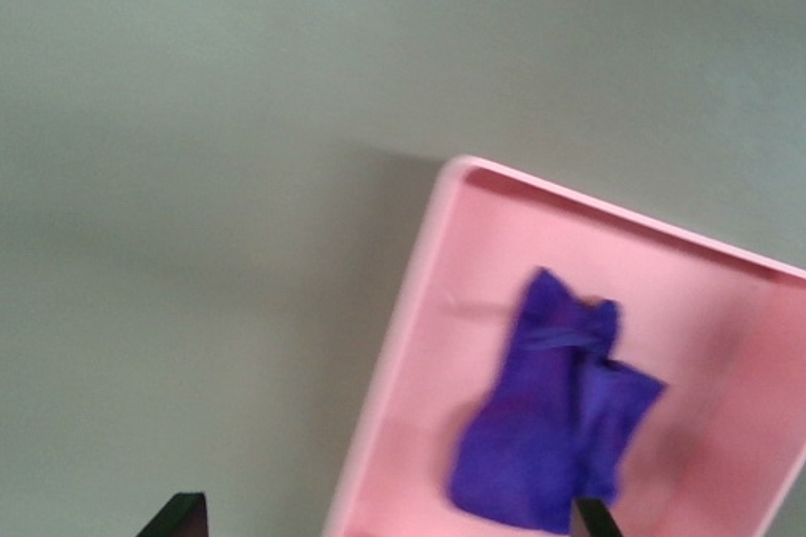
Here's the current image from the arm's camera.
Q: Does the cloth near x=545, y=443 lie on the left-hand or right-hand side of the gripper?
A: The answer is right.
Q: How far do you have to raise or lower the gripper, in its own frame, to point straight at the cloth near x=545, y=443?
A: The gripper should go 7.6 centimeters down.
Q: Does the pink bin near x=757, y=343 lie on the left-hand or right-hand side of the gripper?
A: The answer is right.
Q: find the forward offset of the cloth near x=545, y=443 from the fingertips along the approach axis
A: About 24.5 centimeters.
